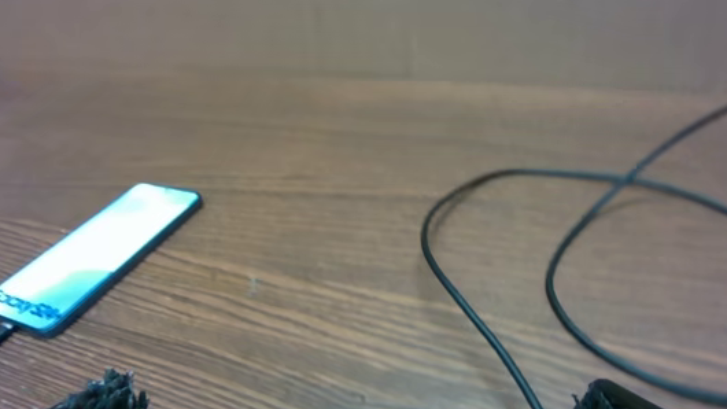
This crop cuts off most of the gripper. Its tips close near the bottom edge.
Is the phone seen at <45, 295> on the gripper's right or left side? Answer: left
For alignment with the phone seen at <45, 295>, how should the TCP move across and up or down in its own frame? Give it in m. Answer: left: 0.224, down: 0.091
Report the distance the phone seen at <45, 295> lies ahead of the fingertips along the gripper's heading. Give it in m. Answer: 0.186
